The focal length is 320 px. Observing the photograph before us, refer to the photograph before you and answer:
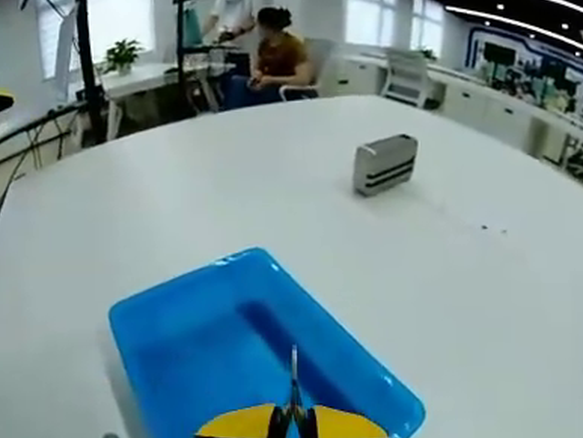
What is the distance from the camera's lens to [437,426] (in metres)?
0.16

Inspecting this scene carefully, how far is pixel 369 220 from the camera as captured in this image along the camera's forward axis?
0.37 meters

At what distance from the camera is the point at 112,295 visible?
0.25m

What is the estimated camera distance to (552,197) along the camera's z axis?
48.5cm

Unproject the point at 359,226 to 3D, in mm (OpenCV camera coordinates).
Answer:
(77, 8, 358)

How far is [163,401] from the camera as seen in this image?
0.567 ft

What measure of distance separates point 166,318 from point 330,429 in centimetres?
16.2

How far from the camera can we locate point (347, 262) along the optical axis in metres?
0.30

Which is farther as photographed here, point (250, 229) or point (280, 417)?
point (250, 229)

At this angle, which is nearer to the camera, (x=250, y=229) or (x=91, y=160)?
(x=250, y=229)

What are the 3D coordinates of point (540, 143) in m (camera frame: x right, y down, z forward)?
(2.121, -0.716, 2.070)

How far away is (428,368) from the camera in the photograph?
0.664 ft

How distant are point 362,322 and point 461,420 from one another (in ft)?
0.37

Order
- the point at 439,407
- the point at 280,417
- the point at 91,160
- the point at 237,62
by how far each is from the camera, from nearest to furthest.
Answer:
the point at 280,417 → the point at 439,407 → the point at 91,160 → the point at 237,62

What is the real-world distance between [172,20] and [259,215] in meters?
4.12

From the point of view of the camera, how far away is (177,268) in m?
0.29

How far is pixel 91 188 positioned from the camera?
43.5 cm

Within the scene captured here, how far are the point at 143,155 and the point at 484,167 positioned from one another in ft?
2.19

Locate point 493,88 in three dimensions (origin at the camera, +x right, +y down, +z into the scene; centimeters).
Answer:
(308.6, -211.8, 390.6)

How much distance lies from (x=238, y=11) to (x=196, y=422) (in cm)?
244.3

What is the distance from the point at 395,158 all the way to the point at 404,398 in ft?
1.10

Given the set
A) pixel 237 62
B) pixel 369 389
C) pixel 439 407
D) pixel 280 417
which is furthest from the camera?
pixel 237 62

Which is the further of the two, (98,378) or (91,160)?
(91,160)
